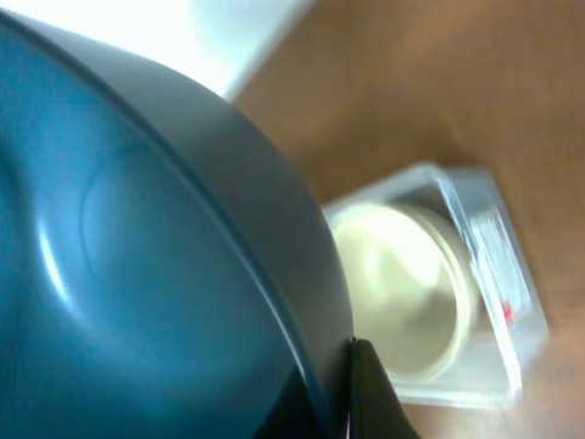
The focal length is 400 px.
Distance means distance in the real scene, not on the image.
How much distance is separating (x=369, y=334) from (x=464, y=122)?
0.780 feet

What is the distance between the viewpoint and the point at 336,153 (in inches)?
19.46

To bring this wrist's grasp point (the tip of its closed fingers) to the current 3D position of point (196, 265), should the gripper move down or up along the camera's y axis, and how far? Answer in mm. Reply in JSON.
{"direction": "up", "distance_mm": 19}

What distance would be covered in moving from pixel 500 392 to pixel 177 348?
0.830 feet

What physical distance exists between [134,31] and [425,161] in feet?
1.223

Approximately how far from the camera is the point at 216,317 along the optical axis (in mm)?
136

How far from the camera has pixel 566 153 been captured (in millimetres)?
294

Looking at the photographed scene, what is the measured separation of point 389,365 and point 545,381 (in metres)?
0.143

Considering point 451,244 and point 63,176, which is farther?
point 451,244

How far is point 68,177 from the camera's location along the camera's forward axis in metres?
0.140

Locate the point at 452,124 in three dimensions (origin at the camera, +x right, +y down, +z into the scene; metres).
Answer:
(0.153, -0.090, 0.365)

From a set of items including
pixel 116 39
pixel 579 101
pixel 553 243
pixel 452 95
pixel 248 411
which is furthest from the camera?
pixel 116 39

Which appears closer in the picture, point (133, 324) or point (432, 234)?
point (133, 324)

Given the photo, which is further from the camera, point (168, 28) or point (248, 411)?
point (168, 28)

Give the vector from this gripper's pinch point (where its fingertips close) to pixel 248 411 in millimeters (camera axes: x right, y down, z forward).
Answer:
(-23, 30, 39)

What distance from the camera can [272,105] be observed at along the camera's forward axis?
57.9 cm

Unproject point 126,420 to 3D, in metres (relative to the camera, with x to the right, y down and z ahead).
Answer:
(-0.060, 0.072, 0.148)

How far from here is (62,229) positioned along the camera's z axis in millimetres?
149

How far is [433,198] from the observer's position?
1.265 feet

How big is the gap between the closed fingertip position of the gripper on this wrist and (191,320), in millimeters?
63

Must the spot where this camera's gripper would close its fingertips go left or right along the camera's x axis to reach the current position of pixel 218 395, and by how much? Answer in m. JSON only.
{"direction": "left", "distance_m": 0.033}

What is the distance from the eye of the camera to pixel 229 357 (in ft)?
0.444

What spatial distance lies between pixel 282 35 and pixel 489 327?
438 millimetres

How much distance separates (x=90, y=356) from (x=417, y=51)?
14.57 inches

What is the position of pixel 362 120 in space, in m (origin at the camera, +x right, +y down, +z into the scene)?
(0.082, -0.115, 0.451)

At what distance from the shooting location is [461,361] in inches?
14.35

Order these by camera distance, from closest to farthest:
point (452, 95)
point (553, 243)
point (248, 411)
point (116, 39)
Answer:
point (248, 411), point (553, 243), point (452, 95), point (116, 39)
